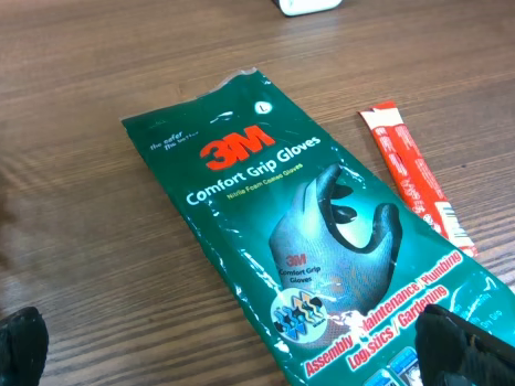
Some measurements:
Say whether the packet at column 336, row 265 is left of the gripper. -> Nope.
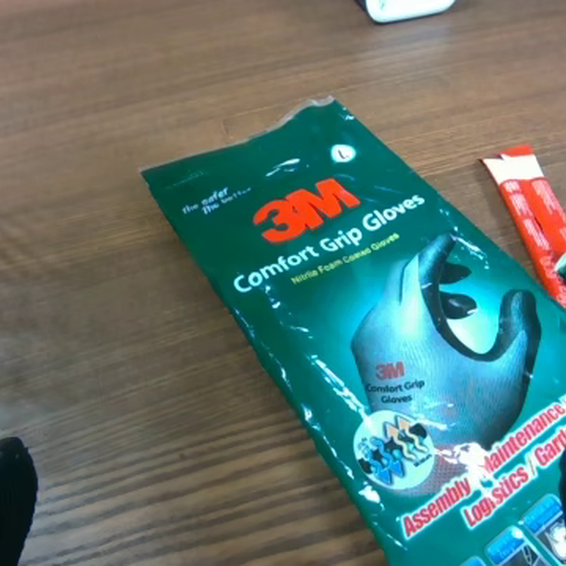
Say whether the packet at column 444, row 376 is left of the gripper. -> Nope.
